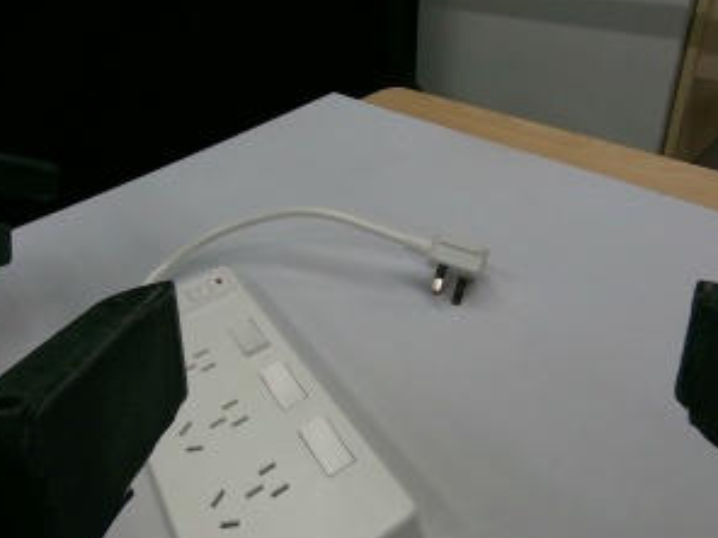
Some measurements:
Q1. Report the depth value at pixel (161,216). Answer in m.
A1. Approx. 0.469 meters

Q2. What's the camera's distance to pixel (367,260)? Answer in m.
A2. Approx. 0.379 meters

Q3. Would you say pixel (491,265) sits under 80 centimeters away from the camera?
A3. Yes

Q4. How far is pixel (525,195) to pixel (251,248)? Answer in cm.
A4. Approx. 22.1 centimeters

